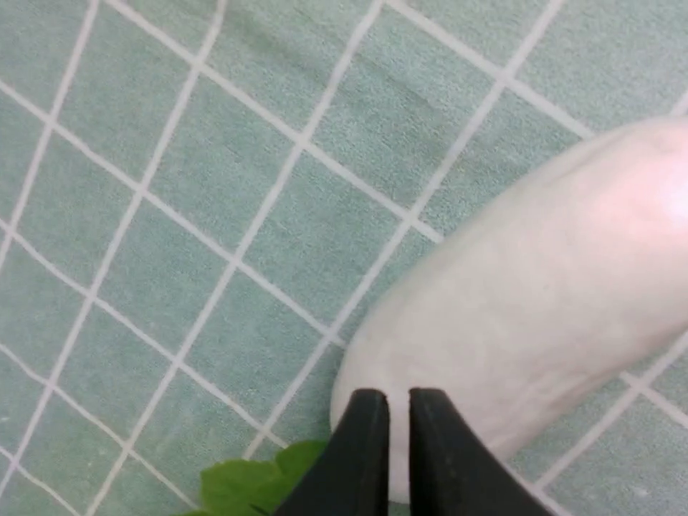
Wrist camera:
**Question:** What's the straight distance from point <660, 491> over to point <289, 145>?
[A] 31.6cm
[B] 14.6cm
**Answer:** [B]

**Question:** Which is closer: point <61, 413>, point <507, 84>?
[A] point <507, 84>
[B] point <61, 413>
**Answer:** [A]

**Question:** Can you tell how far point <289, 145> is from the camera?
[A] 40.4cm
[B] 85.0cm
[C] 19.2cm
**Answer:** [C]

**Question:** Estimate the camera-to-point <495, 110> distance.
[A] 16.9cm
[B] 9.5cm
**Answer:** [A]

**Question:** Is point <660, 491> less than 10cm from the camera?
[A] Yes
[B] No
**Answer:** [B]

